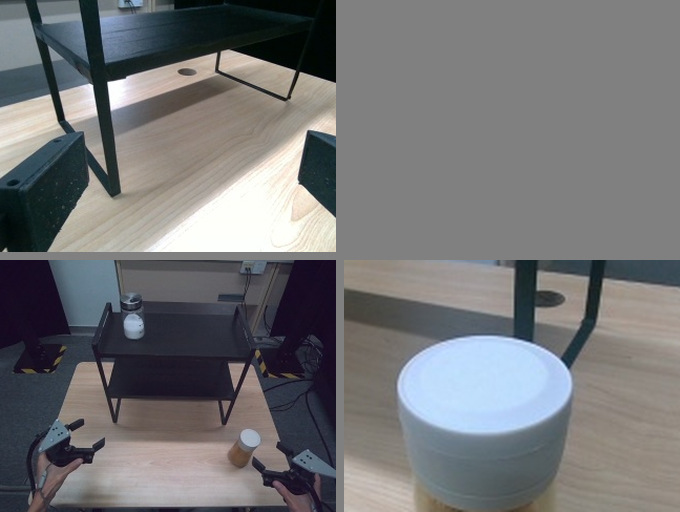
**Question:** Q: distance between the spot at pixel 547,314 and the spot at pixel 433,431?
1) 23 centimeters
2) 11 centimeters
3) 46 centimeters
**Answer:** 3)

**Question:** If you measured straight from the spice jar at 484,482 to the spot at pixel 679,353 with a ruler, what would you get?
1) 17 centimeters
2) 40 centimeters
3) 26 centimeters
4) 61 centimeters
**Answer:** 2)

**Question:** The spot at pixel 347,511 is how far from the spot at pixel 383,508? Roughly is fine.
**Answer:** 3 centimeters

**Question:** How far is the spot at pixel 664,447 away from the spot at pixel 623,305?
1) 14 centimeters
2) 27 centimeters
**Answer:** 2)

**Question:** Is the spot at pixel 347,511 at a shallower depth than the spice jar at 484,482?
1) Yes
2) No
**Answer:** 2)

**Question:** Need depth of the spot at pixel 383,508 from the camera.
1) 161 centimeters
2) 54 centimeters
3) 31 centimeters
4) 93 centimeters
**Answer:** 3)

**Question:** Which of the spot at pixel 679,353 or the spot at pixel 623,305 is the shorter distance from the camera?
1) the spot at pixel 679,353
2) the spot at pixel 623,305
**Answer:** 1)

